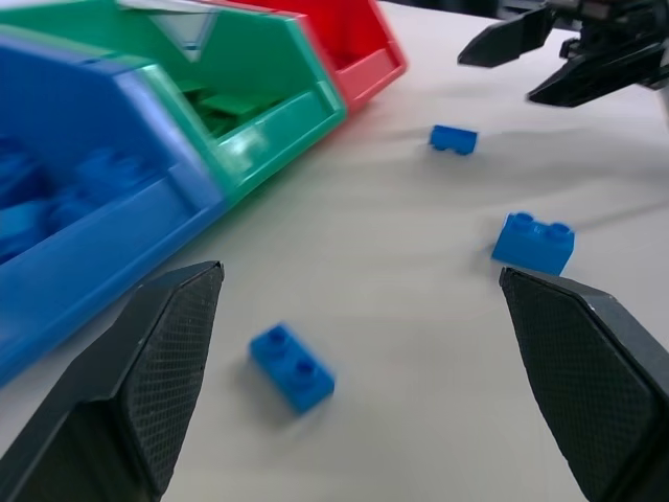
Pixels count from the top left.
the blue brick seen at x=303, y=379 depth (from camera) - 14 centimetres
